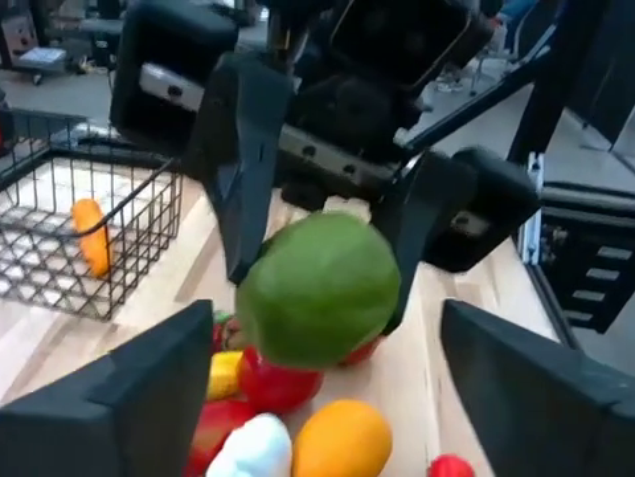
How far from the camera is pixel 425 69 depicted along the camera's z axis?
17.9cm

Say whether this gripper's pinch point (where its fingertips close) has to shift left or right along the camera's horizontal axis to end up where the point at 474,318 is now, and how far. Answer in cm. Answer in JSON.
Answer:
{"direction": "right", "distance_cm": 3.1}

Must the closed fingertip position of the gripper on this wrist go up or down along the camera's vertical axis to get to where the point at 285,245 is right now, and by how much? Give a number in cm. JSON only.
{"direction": "up", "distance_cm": 1.8}

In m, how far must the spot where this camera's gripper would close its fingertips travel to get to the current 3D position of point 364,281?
0.016

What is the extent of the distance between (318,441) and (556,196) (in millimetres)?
583

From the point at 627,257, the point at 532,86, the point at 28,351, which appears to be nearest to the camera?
the point at 28,351

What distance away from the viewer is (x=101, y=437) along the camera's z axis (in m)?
0.054

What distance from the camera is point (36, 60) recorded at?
10.958 feet

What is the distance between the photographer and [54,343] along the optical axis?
0.376m

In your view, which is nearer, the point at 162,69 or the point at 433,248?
the point at 162,69

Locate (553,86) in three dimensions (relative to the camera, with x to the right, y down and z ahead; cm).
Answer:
(29.5, -19.0, 55.3)

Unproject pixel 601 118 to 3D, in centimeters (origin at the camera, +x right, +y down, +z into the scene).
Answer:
(223.8, -94.6, 351.2)

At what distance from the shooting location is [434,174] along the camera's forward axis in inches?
6.78

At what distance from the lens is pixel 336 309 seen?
11.7 centimetres

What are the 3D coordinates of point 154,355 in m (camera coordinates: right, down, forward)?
(-0.028, 0.020, 0.073)

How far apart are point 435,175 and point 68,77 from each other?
424.3 cm

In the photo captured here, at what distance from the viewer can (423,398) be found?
0.379 meters

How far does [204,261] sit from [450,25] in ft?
1.305

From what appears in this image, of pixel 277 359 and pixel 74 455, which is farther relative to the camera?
pixel 277 359

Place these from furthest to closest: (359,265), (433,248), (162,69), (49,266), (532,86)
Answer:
(532,86) → (49,266) → (433,248) → (162,69) → (359,265)

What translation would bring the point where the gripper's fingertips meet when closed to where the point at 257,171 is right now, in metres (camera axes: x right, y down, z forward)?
(-0.023, -0.042, 0.032)

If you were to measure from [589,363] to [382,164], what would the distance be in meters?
0.135

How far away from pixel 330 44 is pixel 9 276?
1.449ft

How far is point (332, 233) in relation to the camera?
0.125 m

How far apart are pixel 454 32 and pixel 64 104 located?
11.780 feet

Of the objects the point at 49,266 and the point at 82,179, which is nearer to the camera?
the point at 49,266

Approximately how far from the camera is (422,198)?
17.0 cm
